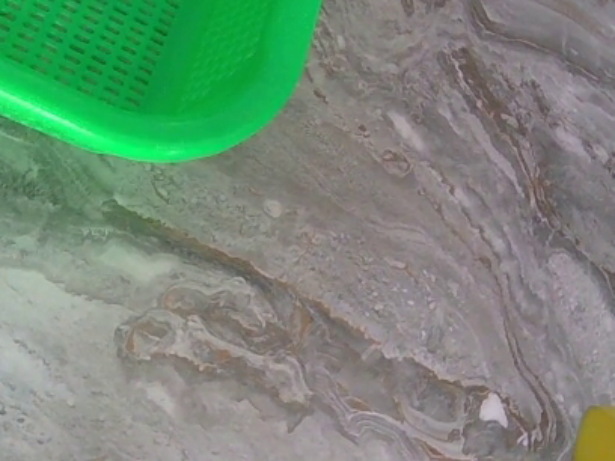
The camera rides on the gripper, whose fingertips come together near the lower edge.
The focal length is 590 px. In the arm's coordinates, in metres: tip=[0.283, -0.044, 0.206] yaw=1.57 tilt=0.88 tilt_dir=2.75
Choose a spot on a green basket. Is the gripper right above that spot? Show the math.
Green basket: at (119, 2)
Where the gripper would land: (95, 431)
Error right in the image ≈ -0.010 m, after correcting for the viewing angle (in raw pixels, the point is right of the landing spot)
Error up in the image ≈ 0.214 m
Image right, in the arm's axes = (cos(yaw), sin(yaw)) = (cos(1.57), sin(1.57)) = (0.001, 1.000)
Image up, in the arm's axes = (-sin(yaw), cos(yaw)) = (-1.000, 0.001)
Move = error right × image right + error up × image up = -0.010 × (0.001, 1.000) + 0.214 × (-1.000, 0.001) = (-0.214, -0.010) m
Goal = tip + move = (0.283, -0.044) + (-0.214, -0.010) = (0.069, -0.054) m
Distance to move = √((-0.214)² + (-0.010)²) = 0.214 m
Lined up (within 0.02 m)? 0.214 ≥ 0.02, so no
